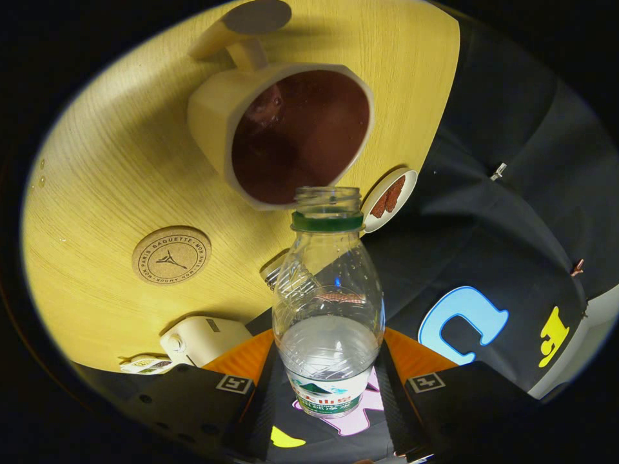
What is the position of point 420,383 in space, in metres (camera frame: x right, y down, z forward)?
(0.042, 0.069, 0.053)

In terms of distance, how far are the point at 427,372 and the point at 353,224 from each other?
8.7 cm

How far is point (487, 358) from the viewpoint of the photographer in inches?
13.66

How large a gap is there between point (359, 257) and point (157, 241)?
21.9 centimetres

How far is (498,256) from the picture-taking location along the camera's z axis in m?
0.499

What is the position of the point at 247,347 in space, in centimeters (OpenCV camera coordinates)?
(-3.9, 7.6, 10.2)

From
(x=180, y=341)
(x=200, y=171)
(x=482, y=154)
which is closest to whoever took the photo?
(x=200, y=171)

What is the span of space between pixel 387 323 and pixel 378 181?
0.406m

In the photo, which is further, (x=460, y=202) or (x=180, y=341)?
(x=460, y=202)

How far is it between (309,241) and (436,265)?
58.3 centimetres

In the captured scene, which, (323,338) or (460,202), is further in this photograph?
(460,202)

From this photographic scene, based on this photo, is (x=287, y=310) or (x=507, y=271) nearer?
(x=287, y=310)

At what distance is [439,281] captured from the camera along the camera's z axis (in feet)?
1.657

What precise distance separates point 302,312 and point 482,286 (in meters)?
0.665

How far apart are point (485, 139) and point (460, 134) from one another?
110 millimetres

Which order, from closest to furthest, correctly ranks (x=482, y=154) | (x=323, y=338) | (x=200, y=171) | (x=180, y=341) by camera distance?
(x=323, y=338), (x=200, y=171), (x=180, y=341), (x=482, y=154)

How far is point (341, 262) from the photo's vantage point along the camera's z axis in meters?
0.090

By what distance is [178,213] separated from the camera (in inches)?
7.72

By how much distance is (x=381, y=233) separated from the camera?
611 millimetres

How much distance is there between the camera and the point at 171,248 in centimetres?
21.3

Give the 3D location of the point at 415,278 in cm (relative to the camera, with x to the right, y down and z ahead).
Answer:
(29.4, 14.9, 52.3)

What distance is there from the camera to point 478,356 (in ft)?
1.185

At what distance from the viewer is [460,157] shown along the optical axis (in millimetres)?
643
